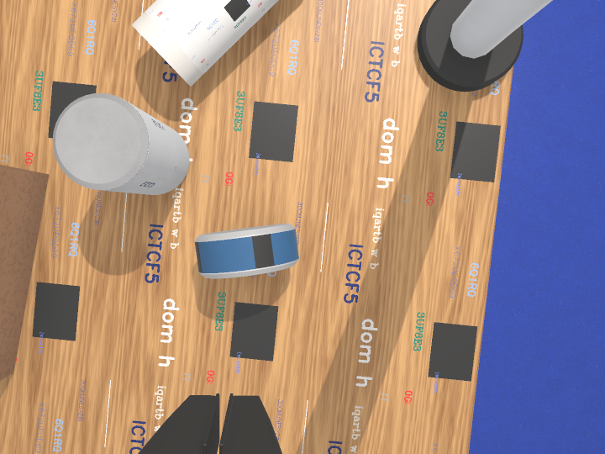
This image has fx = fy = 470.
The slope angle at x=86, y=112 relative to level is 0°.
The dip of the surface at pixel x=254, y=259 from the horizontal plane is 13°.
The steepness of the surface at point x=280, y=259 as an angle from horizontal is 43°.
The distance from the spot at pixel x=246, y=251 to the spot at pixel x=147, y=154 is 10 cm.
